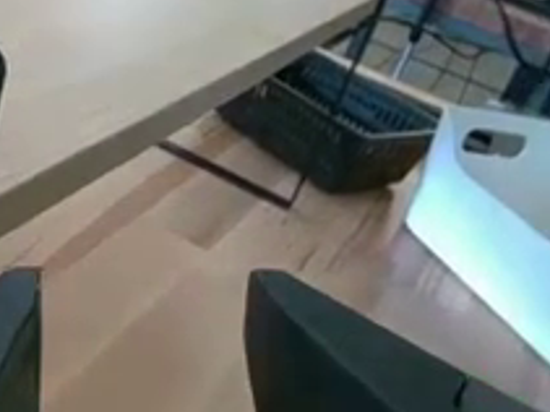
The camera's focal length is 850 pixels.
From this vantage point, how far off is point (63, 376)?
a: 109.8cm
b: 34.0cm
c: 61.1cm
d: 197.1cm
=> b
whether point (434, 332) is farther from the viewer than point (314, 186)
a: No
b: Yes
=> a
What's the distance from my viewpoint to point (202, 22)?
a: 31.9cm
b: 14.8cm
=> a
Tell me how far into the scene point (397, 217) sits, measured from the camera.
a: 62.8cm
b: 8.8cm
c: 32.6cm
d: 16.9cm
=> a
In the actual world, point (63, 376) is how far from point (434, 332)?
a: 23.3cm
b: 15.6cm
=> a
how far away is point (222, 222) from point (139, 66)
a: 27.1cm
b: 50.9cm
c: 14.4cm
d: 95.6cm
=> a
